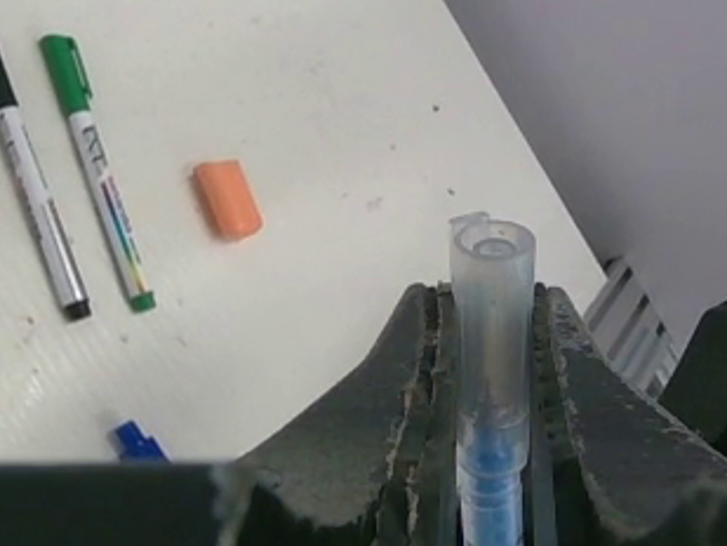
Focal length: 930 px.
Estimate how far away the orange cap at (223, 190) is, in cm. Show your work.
Physical size ≈ 4.2 cm
Opposite edges: (213, 163), (242, 238)
Size in pixels = √((242 − 213)² + (238 − 163)²) = 80 px
Distance = focal length × physical size / size in pixels = 930 × 4.2 / 80 = 48.8 cm
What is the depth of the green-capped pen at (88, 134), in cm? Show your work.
Physical size ≈ 13.9 cm
Opposite edges: (55, 35), (146, 310)
Size in pixels = √((146 − 55)² + (310 − 35)²) = 290 px
Distance = focal length × physical size / size in pixels = 930 × 13.9 / 290 = 44.6 cm
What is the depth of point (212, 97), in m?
0.513
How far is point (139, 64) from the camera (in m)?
0.483
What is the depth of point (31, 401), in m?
0.377
